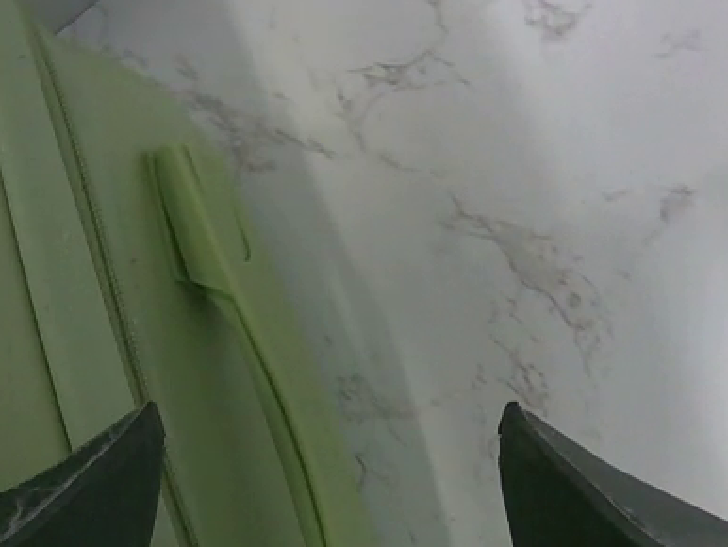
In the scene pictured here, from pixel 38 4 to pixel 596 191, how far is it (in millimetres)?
284

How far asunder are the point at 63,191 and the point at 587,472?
0.143 meters

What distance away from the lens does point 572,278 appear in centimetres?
24.6

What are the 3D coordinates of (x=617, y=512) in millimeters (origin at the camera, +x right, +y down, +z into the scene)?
(32, 30, 91)

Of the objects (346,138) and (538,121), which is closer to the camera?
(538,121)

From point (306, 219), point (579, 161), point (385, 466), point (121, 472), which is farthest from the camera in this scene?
point (306, 219)

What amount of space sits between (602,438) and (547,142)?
0.100 m

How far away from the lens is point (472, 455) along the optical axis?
257mm

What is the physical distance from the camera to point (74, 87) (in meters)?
0.211

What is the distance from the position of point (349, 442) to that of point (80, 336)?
0.449 feet

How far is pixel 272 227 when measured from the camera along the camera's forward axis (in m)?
0.307

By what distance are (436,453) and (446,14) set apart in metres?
0.160

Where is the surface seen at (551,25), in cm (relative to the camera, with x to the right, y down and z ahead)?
(6.3, -8.3, 25.7)

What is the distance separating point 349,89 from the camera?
294 millimetres

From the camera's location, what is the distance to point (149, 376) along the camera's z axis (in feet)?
0.604

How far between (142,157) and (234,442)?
92mm

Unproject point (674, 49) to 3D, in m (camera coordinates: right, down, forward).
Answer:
(0.097, -0.069, 0.237)

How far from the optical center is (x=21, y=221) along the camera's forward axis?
172 mm

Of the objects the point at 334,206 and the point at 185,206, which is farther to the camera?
the point at 334,206

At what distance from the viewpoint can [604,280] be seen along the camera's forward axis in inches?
9.48

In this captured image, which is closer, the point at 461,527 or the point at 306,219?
the point at 461,527

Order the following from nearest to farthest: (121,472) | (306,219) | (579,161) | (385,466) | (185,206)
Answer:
(121,472) < (185,206) < (579,161) < (385,466) < (306,219)

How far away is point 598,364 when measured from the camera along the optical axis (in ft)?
0.785
